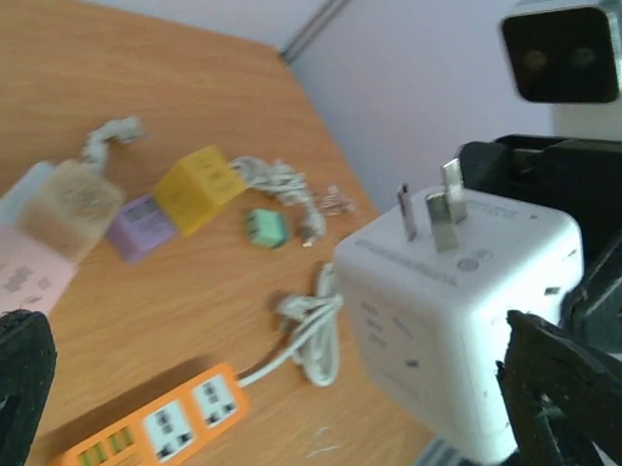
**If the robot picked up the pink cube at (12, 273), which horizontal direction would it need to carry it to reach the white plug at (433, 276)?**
right

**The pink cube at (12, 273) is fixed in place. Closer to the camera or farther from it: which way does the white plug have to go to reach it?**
farther

